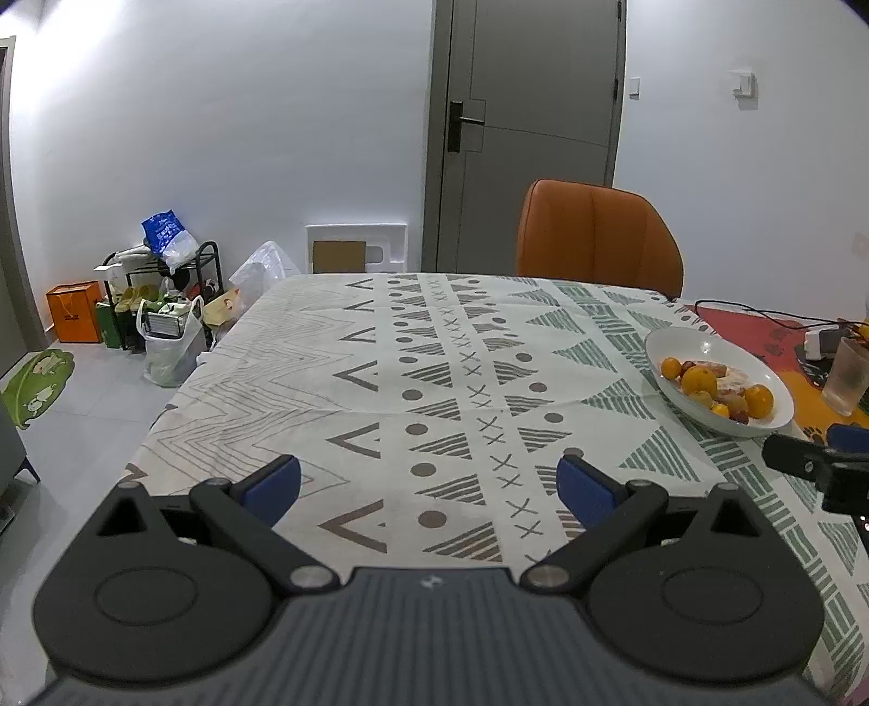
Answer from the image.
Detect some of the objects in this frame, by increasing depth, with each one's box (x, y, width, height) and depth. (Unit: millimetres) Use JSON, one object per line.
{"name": "orange fruit", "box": [744, 384, 30, 35], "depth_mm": 334}
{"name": "orange fruit", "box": [681, 365, 36, 33], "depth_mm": 358}
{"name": "orange fruit", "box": [660, 357, 22, 24], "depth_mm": 395}
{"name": "white bowl", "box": [645, 326, 149, 111], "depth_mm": 439}
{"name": "brown leather chair", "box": [517, 180, 166, 117], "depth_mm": 864}
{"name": "white light switch", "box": [628, 77, 12, 20], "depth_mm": 1301}
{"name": "gray door", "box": [437, 0, 184, 274], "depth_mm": 1437}
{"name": "white plastic bag", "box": [136, 297, 70, 90], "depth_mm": 1456}
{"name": "blue plastic bag", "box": [142, 210, 56, 64], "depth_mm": 1478}
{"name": "white plastic bag", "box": [161, 230, 38, 45], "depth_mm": 1532}
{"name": "white plastic bag", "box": [229, 241, 71, 70], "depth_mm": 1561}
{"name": "black metal rack", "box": [103, 241, 121, 109], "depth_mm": 1669}

